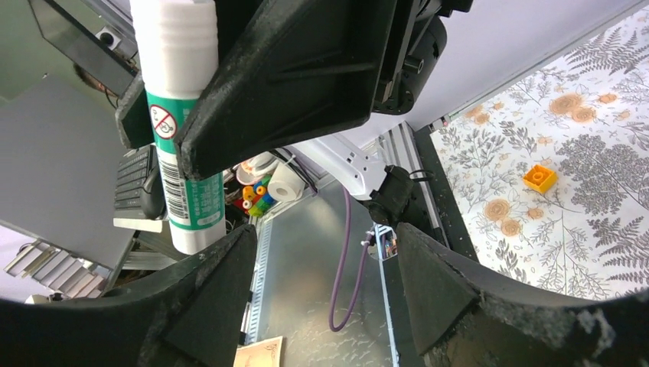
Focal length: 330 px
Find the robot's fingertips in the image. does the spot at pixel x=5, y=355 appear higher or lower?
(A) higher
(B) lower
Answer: B
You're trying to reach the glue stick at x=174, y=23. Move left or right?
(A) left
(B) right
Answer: A
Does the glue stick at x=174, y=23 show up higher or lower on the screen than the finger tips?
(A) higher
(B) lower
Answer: A
